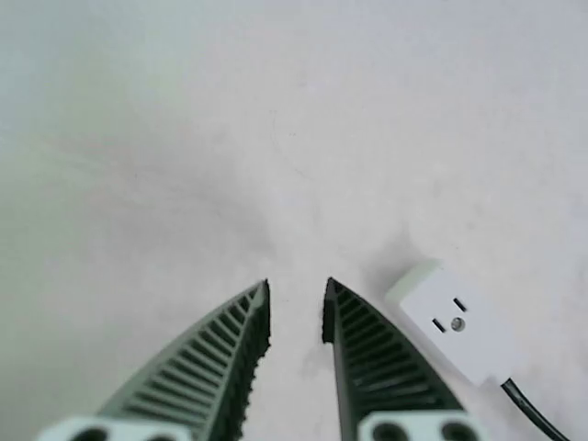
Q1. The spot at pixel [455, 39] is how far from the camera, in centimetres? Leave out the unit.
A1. 17.3

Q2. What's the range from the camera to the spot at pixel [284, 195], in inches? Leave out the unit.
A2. 6.8

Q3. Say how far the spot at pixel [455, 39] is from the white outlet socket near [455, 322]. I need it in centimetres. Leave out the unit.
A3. 11.4

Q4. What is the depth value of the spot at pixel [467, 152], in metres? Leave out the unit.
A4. 0.173

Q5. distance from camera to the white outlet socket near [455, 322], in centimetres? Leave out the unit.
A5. 15.7

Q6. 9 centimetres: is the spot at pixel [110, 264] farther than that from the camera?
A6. Yes

